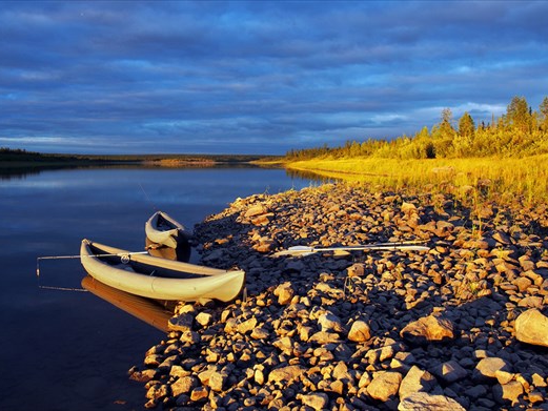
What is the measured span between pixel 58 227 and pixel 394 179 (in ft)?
58.8

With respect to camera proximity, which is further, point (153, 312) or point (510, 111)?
point (510, 111)

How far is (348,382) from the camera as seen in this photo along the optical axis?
5231mm

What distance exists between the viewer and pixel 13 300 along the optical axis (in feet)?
37.7

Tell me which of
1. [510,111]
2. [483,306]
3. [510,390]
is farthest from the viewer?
[510,111]

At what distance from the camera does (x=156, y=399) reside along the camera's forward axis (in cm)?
605

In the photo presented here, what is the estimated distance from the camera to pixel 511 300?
7091 mm

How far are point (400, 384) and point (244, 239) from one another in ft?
30.7

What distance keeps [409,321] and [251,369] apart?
2.62 m

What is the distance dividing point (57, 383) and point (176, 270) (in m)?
4.03

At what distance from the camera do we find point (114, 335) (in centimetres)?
858

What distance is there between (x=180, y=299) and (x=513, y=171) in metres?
16.5

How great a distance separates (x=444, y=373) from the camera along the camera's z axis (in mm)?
5039

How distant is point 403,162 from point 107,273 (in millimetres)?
32681

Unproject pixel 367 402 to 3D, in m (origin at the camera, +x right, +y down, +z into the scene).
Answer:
(1.08, 2.27, 4.94)

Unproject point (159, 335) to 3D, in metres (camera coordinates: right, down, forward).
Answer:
(-2.28, 2.60, 8.53)

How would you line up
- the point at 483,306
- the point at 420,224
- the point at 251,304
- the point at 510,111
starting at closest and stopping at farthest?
the point at 483,306 < the point at 251,304 < the point at 420,224 < the point at 510,111

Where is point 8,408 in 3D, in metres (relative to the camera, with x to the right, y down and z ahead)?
(-3.86, 2.96, 6.25)

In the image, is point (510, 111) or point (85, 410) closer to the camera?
point (85, 410)

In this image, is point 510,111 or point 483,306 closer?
point 483,306

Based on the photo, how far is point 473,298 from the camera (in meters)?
7.33

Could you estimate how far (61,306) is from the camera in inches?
421

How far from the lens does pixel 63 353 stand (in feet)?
25.9
